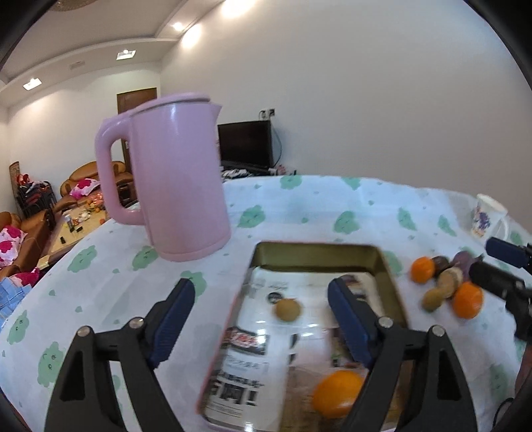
I'm wondering whether the small round yellow-brown fruit at (287, 309) is less wide than 4.2 centimetres. True or false? True
Compare the depth of the tall pink kettle and the tray. Which is farther? The tall pink kettle
how far away is the small round yellow-brown fruit at (287, 309) from the tray at (266, 368)
Write numbers in words. Six centimetres
